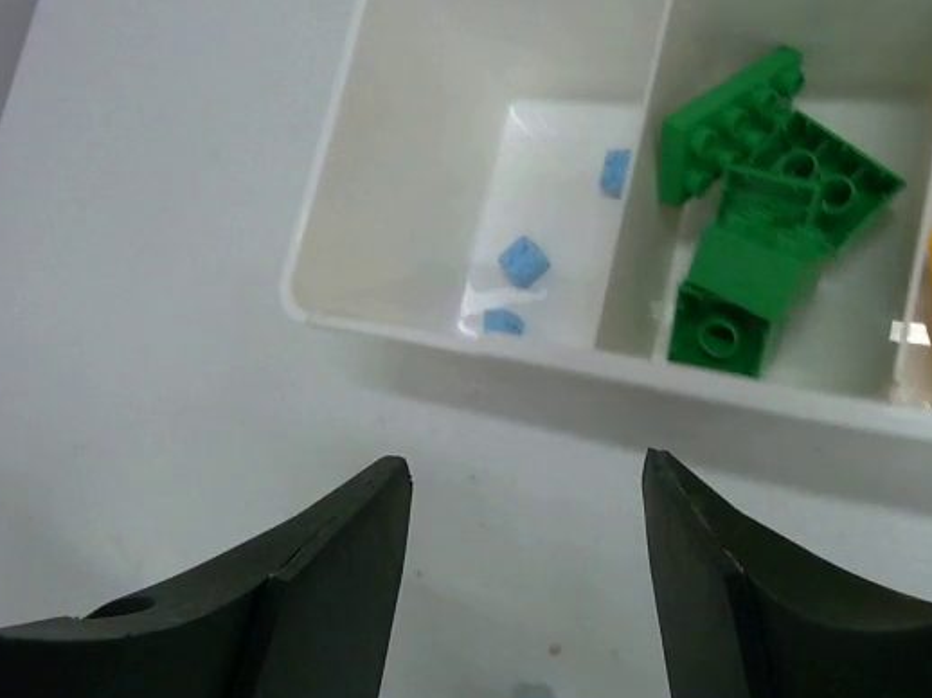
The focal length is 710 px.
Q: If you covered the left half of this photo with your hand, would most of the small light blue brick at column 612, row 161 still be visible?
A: Yes
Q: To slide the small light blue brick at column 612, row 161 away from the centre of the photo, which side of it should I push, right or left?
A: Left
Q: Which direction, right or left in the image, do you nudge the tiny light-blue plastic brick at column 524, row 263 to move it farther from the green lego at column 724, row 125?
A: Left
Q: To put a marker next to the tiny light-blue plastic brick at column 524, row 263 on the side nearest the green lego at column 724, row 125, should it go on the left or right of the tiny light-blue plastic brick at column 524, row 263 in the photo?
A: Right
